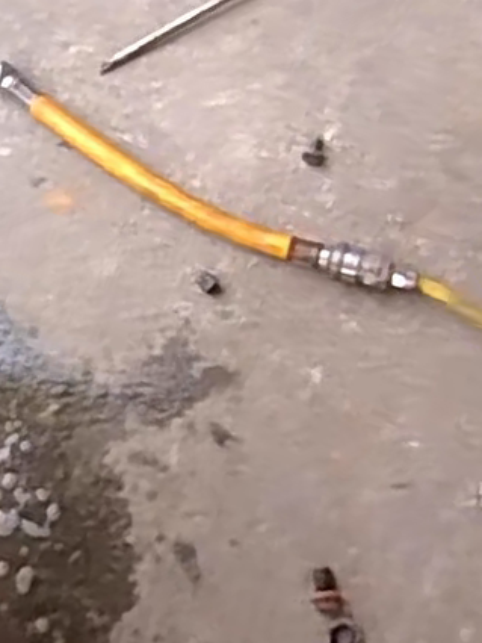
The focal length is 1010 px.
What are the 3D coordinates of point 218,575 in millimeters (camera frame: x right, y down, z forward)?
(-12, 139, 592)

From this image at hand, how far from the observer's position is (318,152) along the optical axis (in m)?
0.63

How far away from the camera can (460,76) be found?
0.63m

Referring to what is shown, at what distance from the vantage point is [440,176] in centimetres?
61.6

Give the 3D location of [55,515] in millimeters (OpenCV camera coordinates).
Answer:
(-105, 108, 609)

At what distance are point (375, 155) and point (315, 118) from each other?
46mm

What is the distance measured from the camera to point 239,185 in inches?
25.01

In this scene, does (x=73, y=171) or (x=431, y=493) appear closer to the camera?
(x=431, y=493)

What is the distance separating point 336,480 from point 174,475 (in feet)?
0.30

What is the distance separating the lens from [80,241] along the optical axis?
0.64 m

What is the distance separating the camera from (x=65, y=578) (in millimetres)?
601

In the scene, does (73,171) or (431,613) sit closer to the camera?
(431,613)

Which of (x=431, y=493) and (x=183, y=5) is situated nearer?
(x=431, y=493)

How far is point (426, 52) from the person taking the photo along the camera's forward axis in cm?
63.0

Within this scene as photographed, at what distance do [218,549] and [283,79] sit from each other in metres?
0.29

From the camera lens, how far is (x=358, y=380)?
0.60 meters

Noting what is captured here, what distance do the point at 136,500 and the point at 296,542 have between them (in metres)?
0.10

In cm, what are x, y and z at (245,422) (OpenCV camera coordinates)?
(0.3, 5.8, 60.8)

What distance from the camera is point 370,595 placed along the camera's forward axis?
579mm

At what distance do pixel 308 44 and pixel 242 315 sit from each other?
182 millimetres

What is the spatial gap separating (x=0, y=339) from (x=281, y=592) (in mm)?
221
